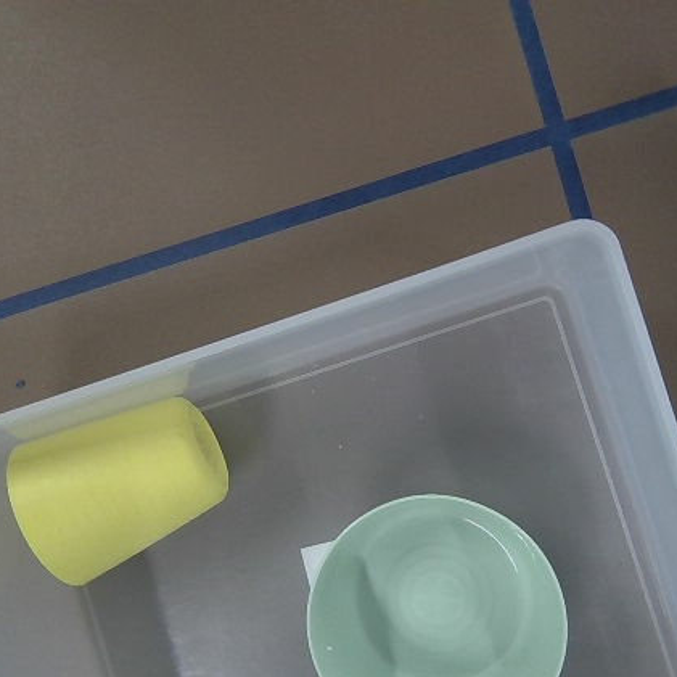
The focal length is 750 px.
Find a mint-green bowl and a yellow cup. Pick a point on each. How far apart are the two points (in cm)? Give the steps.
Mint-green bowl: at (436, 621), depth ≈ 38.7 cm
Yellow cup: at (116, 486), depth ≈ 34.1 cm
Gap across the image ≈ 16.8 cm
Depth gap = 38.7 - 34.1 = 4.6 cm
Distance = √(gap across the image² + depth gap²) = √(16.8² + 4.6²) = 17.4 cm
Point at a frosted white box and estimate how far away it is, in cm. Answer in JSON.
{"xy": [344, 320], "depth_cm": 32.1}
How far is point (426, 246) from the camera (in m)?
0.391
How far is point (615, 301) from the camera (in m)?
0.297
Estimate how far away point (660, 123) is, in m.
0.376
